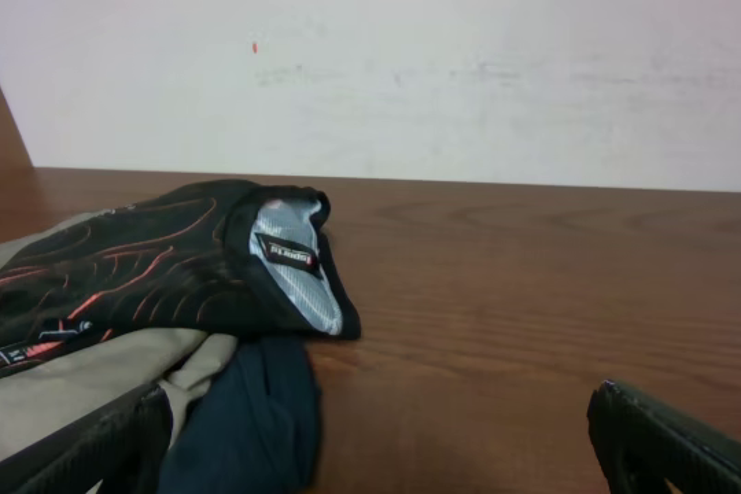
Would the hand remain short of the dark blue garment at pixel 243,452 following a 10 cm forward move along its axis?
No.
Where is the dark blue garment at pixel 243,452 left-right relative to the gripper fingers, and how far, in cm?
Left 7.0 cm.
